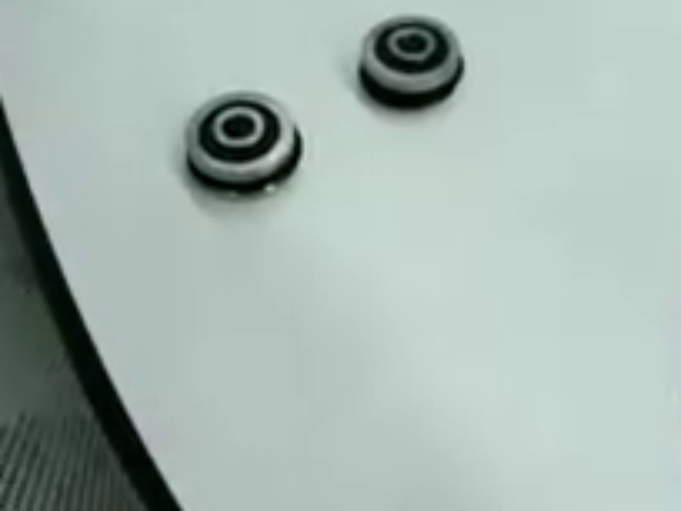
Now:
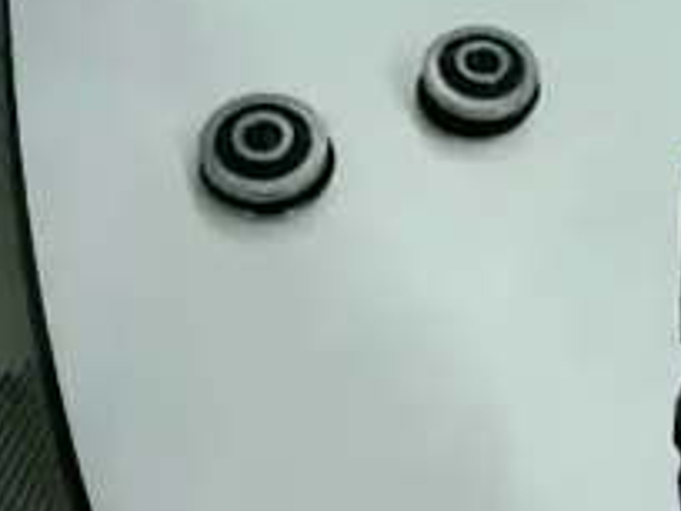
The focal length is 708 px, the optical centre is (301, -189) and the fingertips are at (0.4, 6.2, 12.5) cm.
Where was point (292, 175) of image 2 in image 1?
[266, 157]
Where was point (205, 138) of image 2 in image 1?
[189, 132]
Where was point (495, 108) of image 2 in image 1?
[427, 81]
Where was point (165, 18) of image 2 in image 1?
[132, 37]
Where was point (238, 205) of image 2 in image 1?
[222, 187]
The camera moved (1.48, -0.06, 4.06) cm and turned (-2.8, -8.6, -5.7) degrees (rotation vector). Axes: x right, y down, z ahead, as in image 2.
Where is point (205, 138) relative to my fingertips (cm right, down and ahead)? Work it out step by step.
In image 1: (189, 132)
Lens distortion: too large to triangulate
Depth by eye ~ 20.9 cm
Right of the camera ~ -3.1 cm
Down from the camera ~ 10.5 cm
From the fingertips = (right, down, depth) - fingertips = (-3.1, 10.5, 20.9) - (0.4, 6.2, 12.5) = (-3.5, 4.3, 8.4) cm
If I closed now, would that point be between the fingertips? no
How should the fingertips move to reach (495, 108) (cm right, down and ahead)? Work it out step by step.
In image 1: (427, 81)
Lens distortion: too large to triangulate
Depth by eye ~ 21.5 cm
Right of the camera ~ 6.5 cm
Down from the camera ~ 9.9 cm
From the fingertips = (right, down, depth) - fingertips = (6.5, 9.9, 21.5) - (0.4, 6.2, 12.5) = (6.1, 3.7, 9.0) cm
If I closed now, would that point be between the fingertips? no
